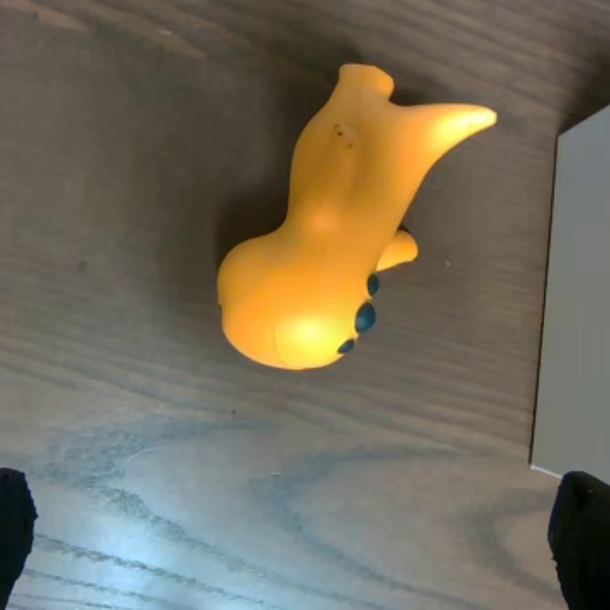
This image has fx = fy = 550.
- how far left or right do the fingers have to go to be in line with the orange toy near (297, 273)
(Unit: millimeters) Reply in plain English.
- The off-center distance of the orange toy from the gripper centerline is 6 millimeters to the right.
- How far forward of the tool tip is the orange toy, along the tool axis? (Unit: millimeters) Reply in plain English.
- Moving straight along its axis, the tool tip reaches the level of the orange toy after 135 millimeters.
